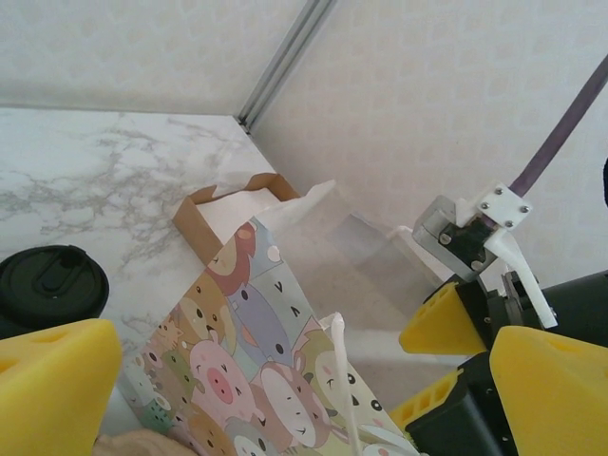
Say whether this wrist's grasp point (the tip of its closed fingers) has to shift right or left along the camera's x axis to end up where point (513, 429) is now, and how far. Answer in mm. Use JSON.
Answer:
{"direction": "right", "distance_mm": 49}

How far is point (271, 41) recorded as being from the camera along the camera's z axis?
72.1 cm

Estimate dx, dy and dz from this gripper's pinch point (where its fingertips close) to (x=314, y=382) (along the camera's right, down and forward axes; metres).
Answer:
(0.006, 0.053, 0.101)

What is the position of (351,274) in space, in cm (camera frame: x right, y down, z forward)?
(4.1, 3.9, 30.7)

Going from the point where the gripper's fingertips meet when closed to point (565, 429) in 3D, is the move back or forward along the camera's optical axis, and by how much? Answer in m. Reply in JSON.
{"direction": "back", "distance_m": 0.025}

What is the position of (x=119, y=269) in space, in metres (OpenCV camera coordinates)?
(-0.215, 0.050, 0.434)

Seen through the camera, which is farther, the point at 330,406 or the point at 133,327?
the point at 133,327

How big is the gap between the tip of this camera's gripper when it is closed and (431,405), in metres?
0.112

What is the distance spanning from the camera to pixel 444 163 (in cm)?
64.2

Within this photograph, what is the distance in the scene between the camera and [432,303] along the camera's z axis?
0.906 feet

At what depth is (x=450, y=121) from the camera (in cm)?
62.1

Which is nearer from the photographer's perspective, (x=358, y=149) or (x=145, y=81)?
(x=145, y=81)

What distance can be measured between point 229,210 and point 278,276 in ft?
1.284

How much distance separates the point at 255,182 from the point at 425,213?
45.5 cm

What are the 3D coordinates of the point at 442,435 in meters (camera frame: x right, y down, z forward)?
(0.062, 0.093, 0.163)

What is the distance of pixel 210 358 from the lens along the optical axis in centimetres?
25.2

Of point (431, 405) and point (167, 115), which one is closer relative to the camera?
point (431, 405)

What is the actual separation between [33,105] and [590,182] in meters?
0.801

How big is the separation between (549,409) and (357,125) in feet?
2.268

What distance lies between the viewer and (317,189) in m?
0.275

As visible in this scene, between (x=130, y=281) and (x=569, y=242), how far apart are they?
61.9 centimetres

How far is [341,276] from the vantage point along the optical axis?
31.0cm

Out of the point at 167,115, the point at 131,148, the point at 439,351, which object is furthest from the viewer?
the point at 167,115

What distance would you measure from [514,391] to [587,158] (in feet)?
1.907

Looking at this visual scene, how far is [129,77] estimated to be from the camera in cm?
59.0

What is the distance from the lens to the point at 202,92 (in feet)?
2.366

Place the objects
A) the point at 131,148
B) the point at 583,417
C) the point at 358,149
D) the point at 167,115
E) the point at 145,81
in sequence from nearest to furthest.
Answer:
the point at 583,417
the point at 131,148
the point at 145,81
the point at 167,115
the point at 358,149
